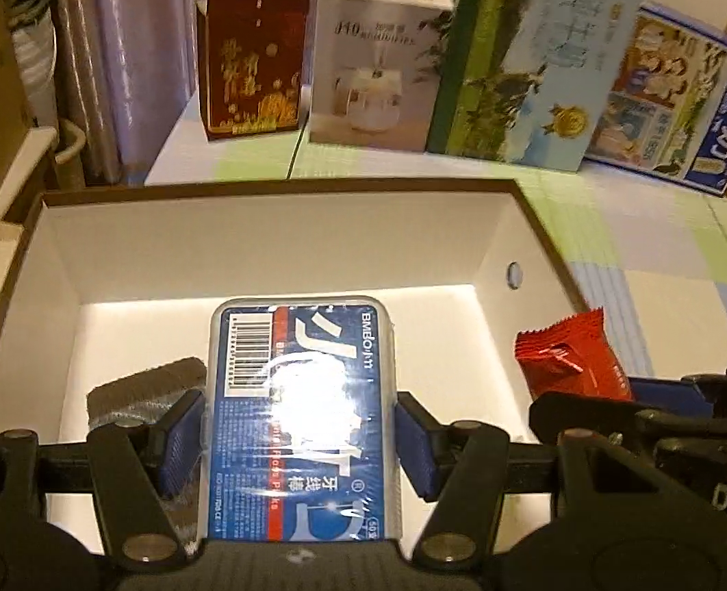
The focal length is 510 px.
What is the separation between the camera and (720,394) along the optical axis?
0.482 feet

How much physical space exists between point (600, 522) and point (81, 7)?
61.37 inches

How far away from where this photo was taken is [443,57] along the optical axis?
0.471m

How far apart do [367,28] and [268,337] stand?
1.329ft

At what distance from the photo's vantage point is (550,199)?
1.787ft

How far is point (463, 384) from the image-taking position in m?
0.375

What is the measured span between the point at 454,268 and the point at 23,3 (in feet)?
4.105

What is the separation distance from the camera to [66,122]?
134.8cm

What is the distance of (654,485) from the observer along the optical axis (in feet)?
0.241

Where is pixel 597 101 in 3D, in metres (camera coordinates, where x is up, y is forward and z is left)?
(0.215, 0.509, -0.273)

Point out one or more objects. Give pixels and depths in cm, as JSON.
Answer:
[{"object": "bench", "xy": [676, 261], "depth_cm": 51.2}, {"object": "open box", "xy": [272, 247], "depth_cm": 35.8}, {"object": "floss-pick case", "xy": [303, 418], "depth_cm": 13.2}]

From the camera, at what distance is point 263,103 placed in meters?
0.513

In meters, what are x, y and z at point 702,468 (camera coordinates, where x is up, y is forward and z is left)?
(-0.041, 0.096, -0.081)

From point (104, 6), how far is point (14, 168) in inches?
22.78

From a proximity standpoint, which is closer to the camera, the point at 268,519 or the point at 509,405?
the point at 268,519

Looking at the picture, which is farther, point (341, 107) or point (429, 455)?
point (341, 107)

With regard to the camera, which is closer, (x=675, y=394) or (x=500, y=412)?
(x=675, y=394)

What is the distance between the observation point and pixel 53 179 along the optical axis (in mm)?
1164
